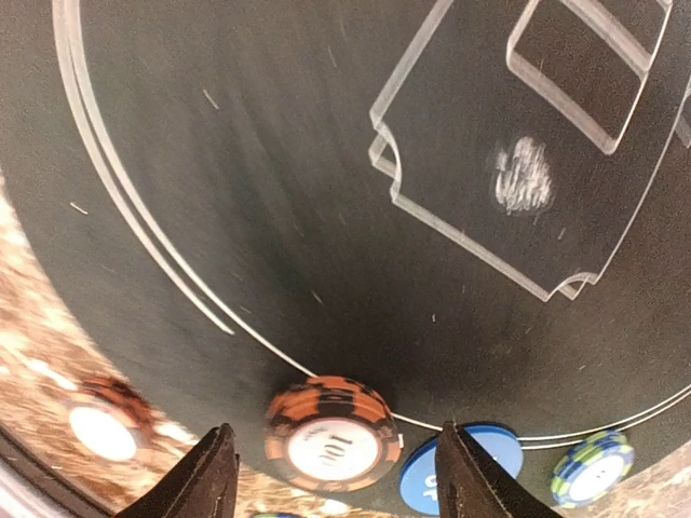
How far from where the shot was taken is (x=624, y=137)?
8.6 centimetres

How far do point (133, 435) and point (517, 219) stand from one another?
0.478 ft

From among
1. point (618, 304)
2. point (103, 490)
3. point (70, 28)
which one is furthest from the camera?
point (103, 490)

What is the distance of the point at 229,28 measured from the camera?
3.19 inches

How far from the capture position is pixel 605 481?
0.11 metres

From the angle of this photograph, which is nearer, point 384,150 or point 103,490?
point 384,150

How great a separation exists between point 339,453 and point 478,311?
59 millimetres

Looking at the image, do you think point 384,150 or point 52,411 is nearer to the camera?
point 384,150

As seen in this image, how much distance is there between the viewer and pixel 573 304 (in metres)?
0.10

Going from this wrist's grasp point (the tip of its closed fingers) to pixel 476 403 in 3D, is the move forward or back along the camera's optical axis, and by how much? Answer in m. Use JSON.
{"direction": "forward", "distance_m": 0.018}

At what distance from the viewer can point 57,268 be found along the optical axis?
100 millimetres

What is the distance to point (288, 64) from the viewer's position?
8.4 centimetres

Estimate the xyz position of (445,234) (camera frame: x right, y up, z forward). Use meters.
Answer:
(0.029, 0.007, 0.096)

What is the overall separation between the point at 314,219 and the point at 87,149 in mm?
72

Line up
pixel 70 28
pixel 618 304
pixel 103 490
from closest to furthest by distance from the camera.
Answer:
pixel 70 28, pixel 618 304, pixel 103 490

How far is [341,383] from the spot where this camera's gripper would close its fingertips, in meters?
0.02

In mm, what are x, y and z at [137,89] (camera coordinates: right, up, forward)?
(-55, 47, 85)

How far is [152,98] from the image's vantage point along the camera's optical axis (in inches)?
3.39

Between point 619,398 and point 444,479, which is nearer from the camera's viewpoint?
point 444,479

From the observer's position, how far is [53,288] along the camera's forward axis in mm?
103

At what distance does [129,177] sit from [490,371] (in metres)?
0.12

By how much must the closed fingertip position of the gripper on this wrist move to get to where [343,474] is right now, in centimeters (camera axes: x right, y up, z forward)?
(0.2, -1.5, 0.8)

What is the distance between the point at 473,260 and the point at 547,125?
0.04 metres

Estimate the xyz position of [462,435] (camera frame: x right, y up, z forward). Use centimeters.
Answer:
(3.2, -4.4, 8.1)

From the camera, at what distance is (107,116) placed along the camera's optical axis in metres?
0.09

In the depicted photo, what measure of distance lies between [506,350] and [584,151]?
0.214 ft

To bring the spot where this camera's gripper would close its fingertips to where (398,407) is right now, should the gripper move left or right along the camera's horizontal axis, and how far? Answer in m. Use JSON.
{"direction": "right", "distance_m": 0.020}
